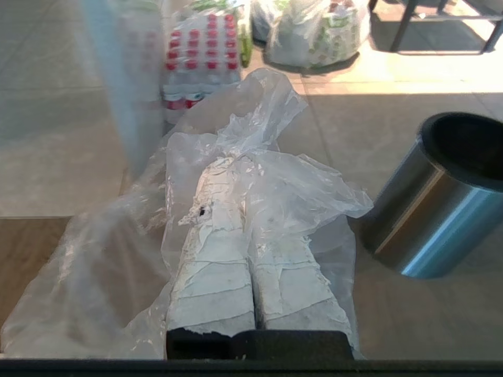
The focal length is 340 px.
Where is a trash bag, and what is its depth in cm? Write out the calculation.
Pixel: (318, 34)
Edges: (269, 33), (368, 33)
Size in pixels = 368 - 269 = 99 px
True size ≈ 38.3 cm
Depth = focal length · true size / size in pixels = 340 · 38.3 / 99 = 131.5 cm
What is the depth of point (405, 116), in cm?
114.9
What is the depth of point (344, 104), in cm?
119.6
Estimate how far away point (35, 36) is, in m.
1.585
